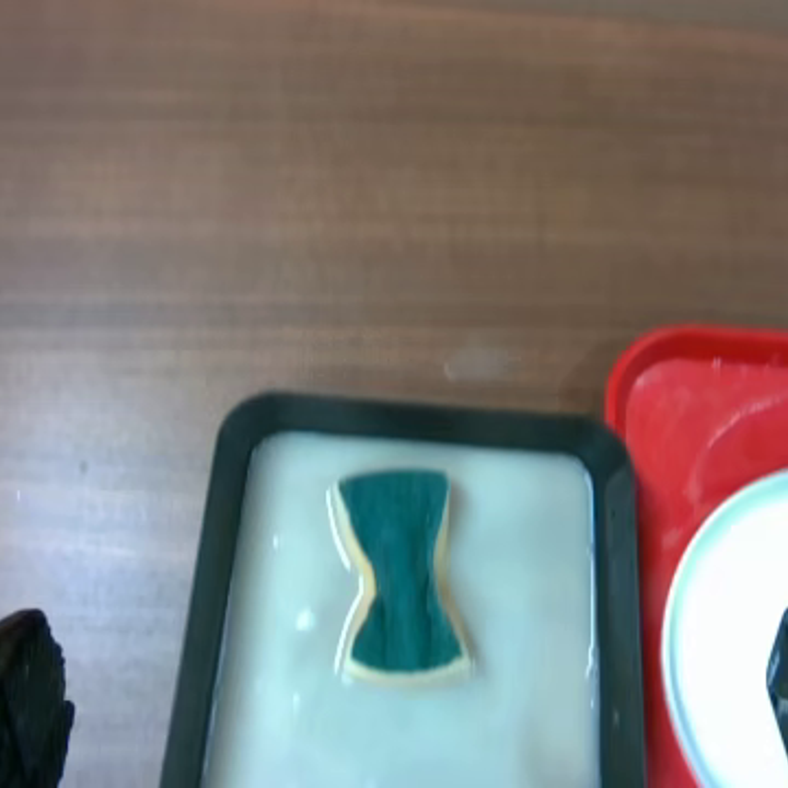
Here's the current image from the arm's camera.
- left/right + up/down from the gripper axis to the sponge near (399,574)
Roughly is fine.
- 1cm left; 13cm down.
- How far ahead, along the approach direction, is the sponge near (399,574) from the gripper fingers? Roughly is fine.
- Around 17cm.
